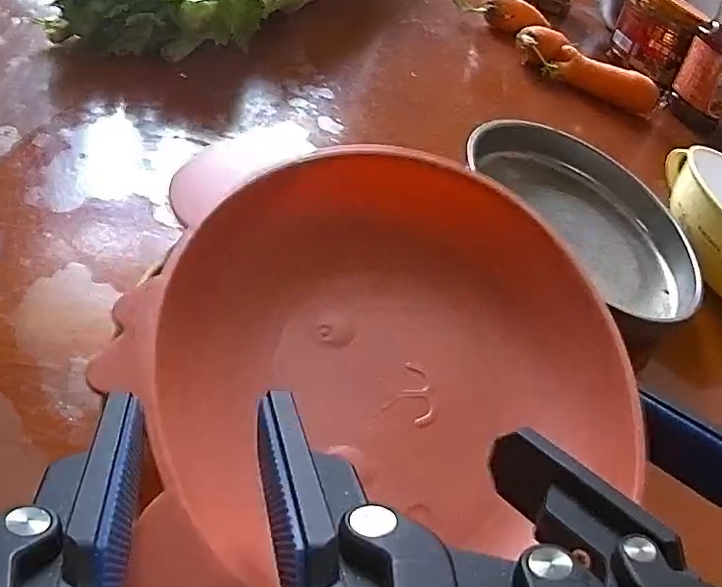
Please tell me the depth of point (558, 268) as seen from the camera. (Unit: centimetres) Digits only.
17.3
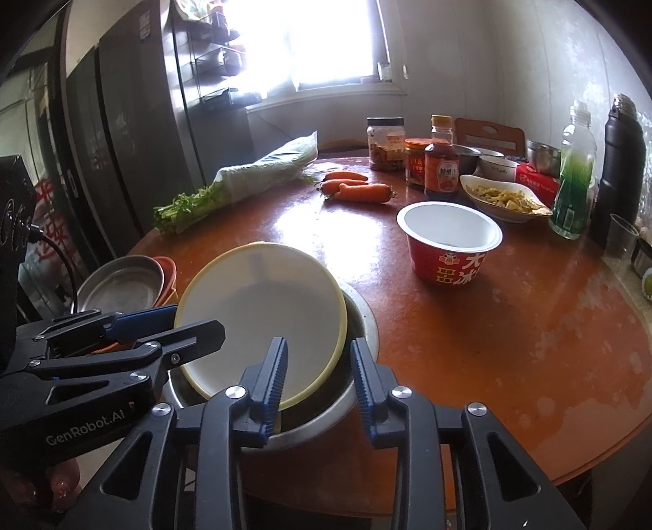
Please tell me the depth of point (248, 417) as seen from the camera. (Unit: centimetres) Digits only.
6.9
